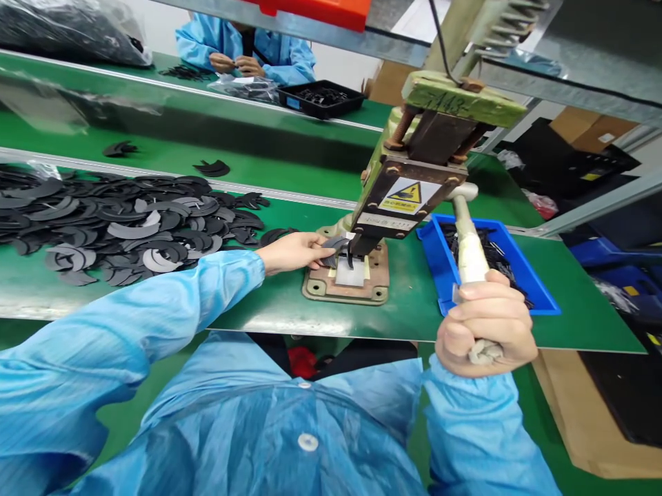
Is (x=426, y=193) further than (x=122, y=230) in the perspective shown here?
No

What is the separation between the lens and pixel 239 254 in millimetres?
307

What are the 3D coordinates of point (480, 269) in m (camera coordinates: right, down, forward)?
(0.155, 0.029, 0.219)

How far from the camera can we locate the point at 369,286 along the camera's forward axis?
413 mm

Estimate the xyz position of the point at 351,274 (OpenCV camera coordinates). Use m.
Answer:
(0.038, 0.065, 0.399)

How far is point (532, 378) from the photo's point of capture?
140.3cm

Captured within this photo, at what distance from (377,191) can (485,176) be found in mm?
1118

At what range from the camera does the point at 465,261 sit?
0.225 m

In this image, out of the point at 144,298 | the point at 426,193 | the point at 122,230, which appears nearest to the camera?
the point at 426,193

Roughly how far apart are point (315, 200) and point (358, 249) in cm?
29.5

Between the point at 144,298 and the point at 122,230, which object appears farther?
the point at 122,230

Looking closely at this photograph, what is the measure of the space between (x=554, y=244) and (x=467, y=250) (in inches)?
33.34

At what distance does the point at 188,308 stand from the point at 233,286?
55 mm

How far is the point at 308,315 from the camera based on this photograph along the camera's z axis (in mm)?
398

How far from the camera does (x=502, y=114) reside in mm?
146

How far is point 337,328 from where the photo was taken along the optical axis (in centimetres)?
39.4

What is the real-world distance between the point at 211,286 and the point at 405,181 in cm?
26.8

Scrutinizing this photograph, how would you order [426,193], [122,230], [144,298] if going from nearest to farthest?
[426,193], [144,298], [122,230]

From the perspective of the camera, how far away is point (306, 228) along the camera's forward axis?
0.539m

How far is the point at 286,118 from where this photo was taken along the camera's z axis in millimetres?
858

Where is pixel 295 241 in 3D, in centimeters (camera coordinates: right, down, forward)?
(-5.5, -1.4, 35.4)

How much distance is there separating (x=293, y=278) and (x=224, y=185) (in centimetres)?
38.7
